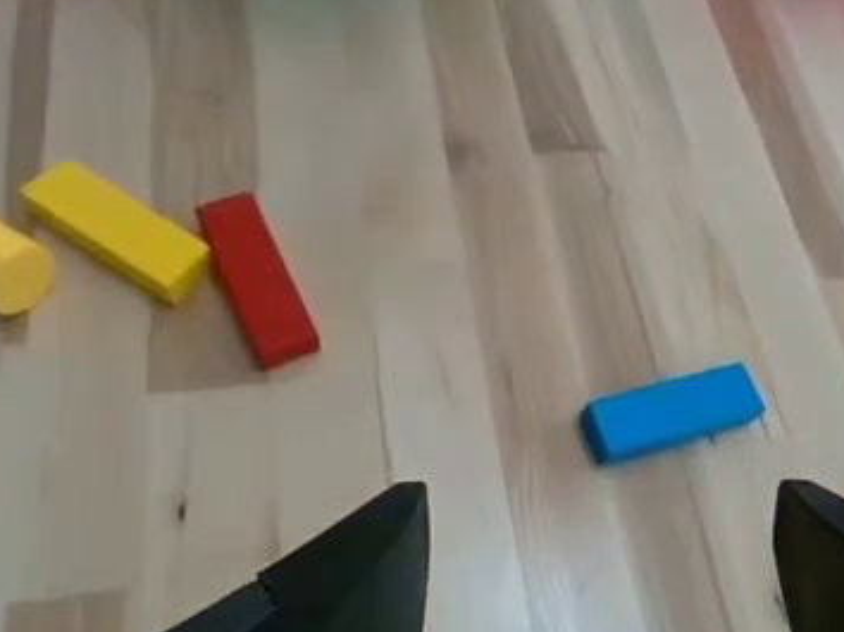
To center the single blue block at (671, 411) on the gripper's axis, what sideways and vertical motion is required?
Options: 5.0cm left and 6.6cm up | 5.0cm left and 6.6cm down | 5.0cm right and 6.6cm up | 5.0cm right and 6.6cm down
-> 5.0cm right and 6.6cm down
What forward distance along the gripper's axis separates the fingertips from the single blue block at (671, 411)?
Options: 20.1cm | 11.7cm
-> 20.1cm
